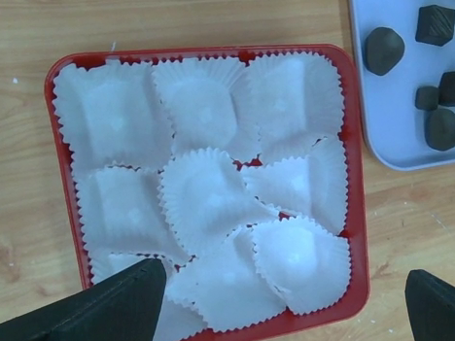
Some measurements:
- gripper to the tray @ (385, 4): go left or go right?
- Right.
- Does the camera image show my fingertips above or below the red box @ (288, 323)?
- Above.
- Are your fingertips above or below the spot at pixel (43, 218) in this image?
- Below.
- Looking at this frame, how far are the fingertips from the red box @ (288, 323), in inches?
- approx 6.0 in
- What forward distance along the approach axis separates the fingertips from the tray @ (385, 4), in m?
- 0.257 m forward.
